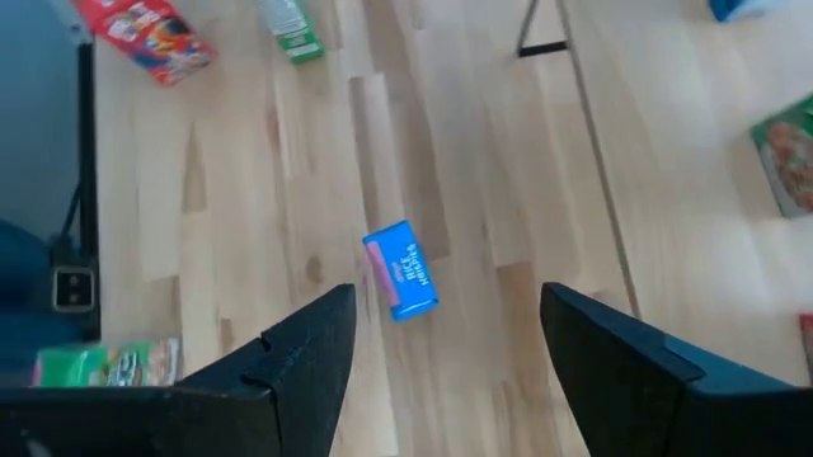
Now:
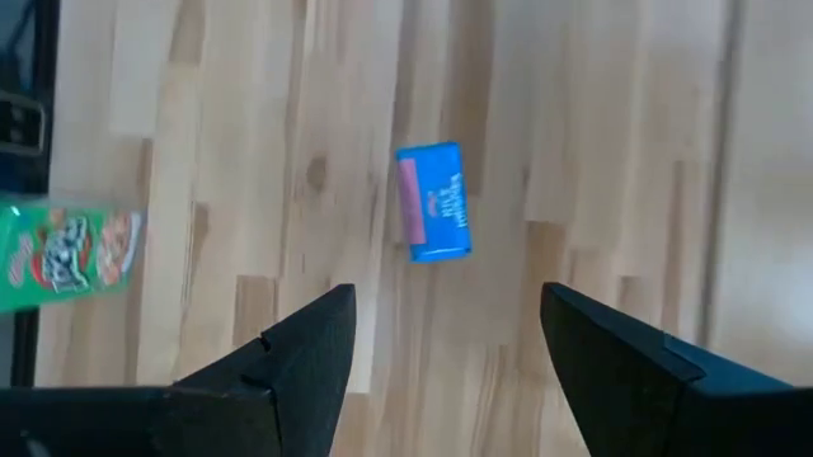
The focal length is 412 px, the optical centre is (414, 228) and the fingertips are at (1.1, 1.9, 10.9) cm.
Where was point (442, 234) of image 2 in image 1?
[411, 293]
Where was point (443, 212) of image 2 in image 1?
[408, 276]
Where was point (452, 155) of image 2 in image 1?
[405, 230]
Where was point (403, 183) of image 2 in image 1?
[372, 261]
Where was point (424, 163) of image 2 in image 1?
[385, 242]
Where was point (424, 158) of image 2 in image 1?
[384, 238]
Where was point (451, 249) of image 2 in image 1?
[422, 303]
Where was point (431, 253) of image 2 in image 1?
[407, 310]
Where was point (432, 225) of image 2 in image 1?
[402, 288]
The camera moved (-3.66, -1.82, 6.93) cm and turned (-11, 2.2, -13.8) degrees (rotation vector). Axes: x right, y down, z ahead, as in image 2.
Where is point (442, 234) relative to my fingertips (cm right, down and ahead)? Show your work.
In image 1: (411, 293)
Lens distortion: small
Corrected for the turn = (411, 293) rotated by (11, -2.2, 13.8) degrees = (390, 210)
Disparity in x = 390 - 442 = -52 px
Pixels from centre = 390 - 414 = -24 px
Depth = (focal length × move right - pixels from centre × move ahead) / disparity = (412 × (-3.66) - (-24) × 6.93) / (-52) = (-1507.92 - (-166.32)) / (-52) = -1341.6 / (-52) = 25.8 cm
Right of the camera = (x - centre x) × depth / focal length = (442 - 414) × 25.8 / 412 = 1.8 cm
Down from the camera = (y - centre y) × depth / focal length = (234 - 228) × 25.8 / 412 = 0.4 cm
From the fingertips = (right, down, depth) - fingertips = (1.8, 0.4, 25.8) - (1.1, 1.9, 10.9) = (0.7, -1.5, 14.9) cm
Would the fingertips close on that exact spot? no
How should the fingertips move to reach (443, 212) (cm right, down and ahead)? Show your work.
In image 1: (408, 276)
Lens distortion: small
Corrected for the turn = (408, 276) rotated by (11, -2.2, 13.8) degrees = (391, 193)
Disparity in x = 391 - 443 = -52 px
Pixels from centre = 391 - 414 = -23 px
Depth = (focal length × move right - pixels from centre × move ahead) / disparity = (412 × (-3.66) - (-23) × 6.93) / (-52) = (-1507.92 - (-159.39)) / (-52) = -1348.53 / (-52) = 25.9 cm
Right of the camera = (x - centre x) × depth / focal length = (443 - 414) × 25.9 / 412 = 1.8 cm
Down from the camera = (y - centre y) × depth / focal length = (212 - 228) × 25.9 / 412 = -1.0 cm
From the fingertips = (right, down, depth) - fingertips = (1.8, -1.0, 25.9) - (1.1, 1.9, 10.9) = (0.7, -2.9, 15.0) cm
Would the fingertips close on that exact spot? no
